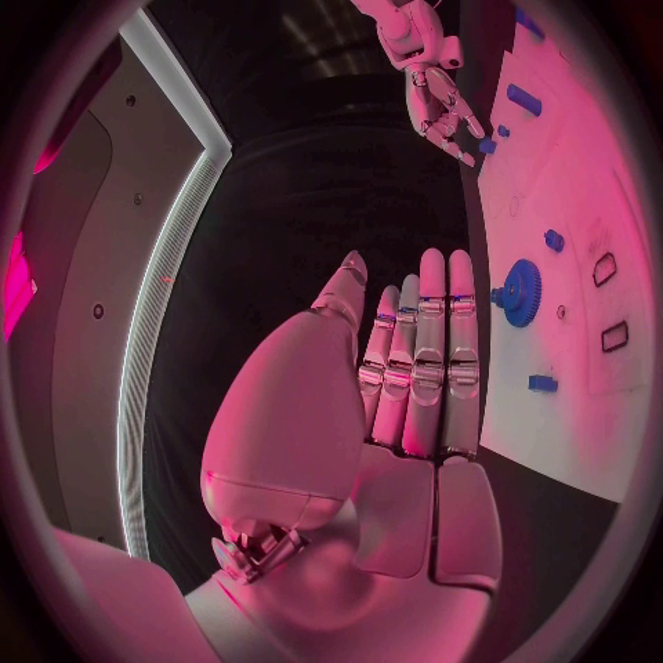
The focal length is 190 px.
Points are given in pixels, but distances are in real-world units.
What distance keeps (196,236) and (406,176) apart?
134.3 centimetres

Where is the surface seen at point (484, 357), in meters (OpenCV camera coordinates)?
(0.217, 0.029, 0.223)

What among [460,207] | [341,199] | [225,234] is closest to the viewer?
[460,207]

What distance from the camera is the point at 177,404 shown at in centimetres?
80.6

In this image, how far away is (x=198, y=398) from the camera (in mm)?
761

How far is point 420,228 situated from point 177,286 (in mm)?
1461

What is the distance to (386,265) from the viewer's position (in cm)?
62.1

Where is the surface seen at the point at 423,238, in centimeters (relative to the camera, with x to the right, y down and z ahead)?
(31.6, -27.0, 60.2)

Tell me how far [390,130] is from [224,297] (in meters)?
1.086

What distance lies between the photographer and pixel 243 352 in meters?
0.720

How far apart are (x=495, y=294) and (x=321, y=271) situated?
22.56 inches

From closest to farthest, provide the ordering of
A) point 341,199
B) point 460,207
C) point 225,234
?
point 460,207
point 341,199
point 225,234

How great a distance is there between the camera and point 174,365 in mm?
871

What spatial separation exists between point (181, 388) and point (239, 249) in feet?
2.269

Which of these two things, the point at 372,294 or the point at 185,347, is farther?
the point at 185,347

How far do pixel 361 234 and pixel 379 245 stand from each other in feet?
0.261

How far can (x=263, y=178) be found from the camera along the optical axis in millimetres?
932

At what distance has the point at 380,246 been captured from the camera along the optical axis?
0.639 metres

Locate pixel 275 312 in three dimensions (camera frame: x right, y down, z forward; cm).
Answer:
(-23.1, -6.0, 70.7)

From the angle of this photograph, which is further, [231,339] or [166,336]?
[166,336]

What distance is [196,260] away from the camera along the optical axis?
98.5 centimetres

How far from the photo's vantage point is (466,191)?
0.317 meters

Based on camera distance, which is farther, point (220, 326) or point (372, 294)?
point (220, 326)
